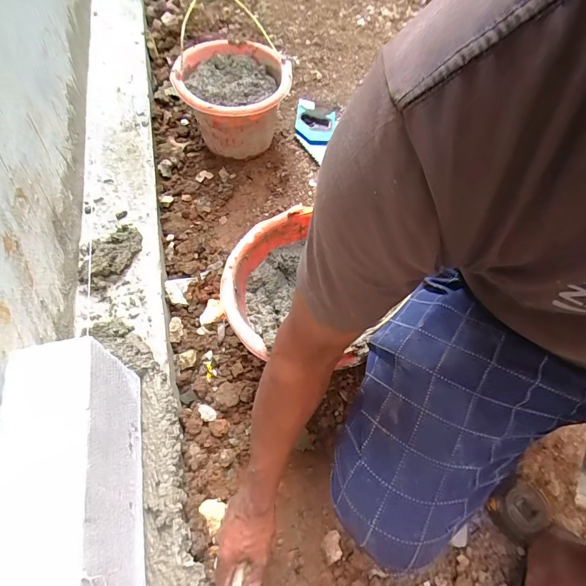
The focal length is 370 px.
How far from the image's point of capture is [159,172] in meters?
0.993

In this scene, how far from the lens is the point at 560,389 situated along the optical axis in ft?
1.162

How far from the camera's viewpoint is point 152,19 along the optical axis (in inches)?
58.90

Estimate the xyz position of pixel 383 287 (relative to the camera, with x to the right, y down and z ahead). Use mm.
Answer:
(67, -4, 277)

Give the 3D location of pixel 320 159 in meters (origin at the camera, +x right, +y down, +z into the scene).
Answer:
(0.077, -0.379, 1.037)

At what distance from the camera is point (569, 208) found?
0.183 metres

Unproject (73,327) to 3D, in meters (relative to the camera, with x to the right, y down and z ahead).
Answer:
(-0.428, 0.066, 0.719)

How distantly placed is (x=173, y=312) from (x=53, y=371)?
34.7 centimetres

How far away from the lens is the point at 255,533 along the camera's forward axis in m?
0.483

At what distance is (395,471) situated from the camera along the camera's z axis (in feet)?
1.139

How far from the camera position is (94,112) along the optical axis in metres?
1.090

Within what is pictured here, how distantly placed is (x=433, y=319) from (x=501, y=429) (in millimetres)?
123

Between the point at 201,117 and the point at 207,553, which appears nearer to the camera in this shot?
the point at 207,553

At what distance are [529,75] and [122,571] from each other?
0.604 m

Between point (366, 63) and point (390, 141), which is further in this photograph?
point (366, 63)

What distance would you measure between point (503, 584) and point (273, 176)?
93.4 cm

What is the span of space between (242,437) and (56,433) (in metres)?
0.306

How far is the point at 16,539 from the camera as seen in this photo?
38.5 cm

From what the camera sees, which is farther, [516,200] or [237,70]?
[237,70]

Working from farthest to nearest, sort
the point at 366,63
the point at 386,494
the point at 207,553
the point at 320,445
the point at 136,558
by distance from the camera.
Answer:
the point at 366,63
the point at 320,445
the point at 207,553
the point at 136,558
the point at 386,494

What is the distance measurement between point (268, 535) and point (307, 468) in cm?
18.0

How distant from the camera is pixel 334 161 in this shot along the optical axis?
0.766 feet

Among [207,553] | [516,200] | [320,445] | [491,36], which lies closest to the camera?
[491,36]
